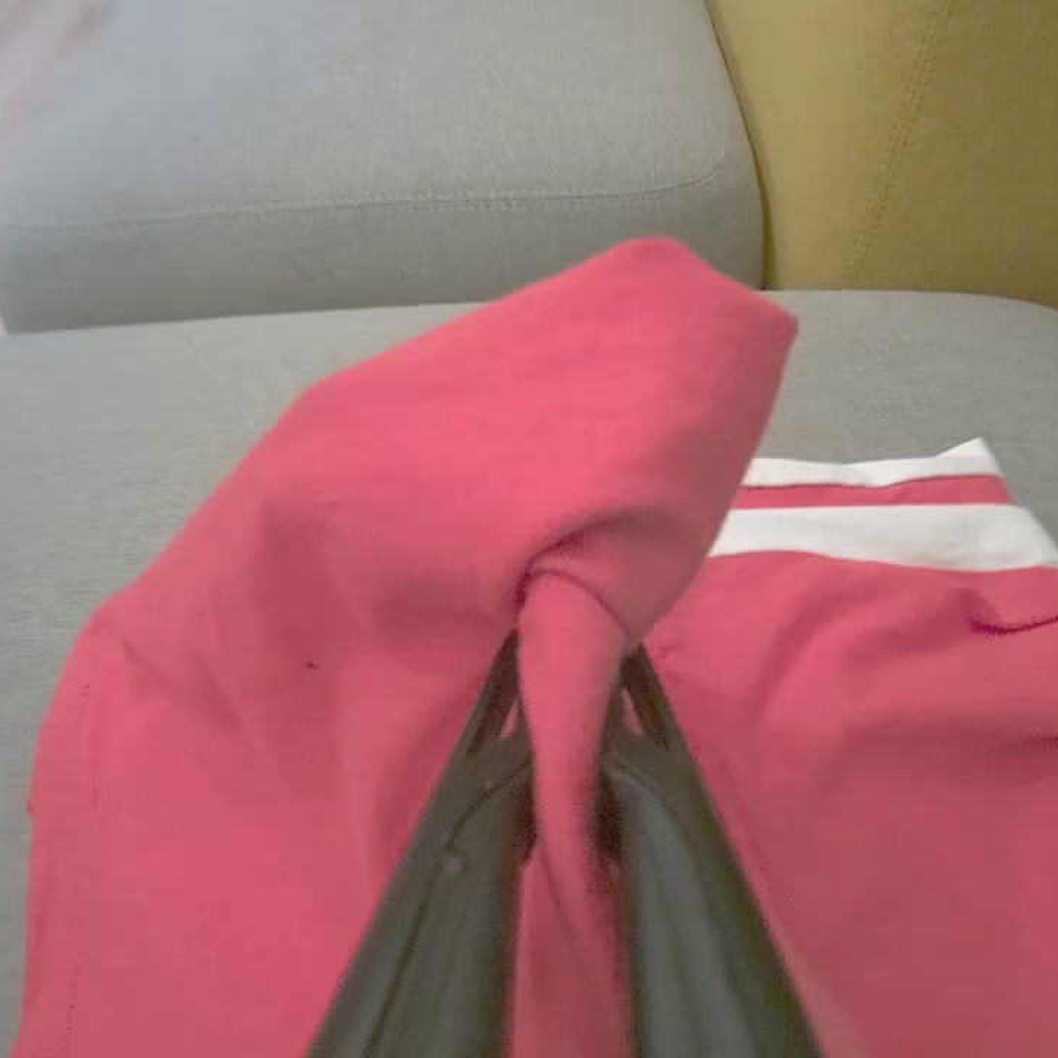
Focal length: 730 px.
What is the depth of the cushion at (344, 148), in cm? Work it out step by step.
Actual size ≈ 51.9 cm
Endpoints: (3, 171), (740, 122)
Size in pixels = √((740 - 3)² + (171 - 122)²) = 739 px
Distance from the camera = focal length × actual size / size in pixels = 730 × 51.9 / 739 = 51.3 cm
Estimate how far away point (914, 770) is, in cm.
17.6
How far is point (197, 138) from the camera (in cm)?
48.0
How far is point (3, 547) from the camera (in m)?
0.26
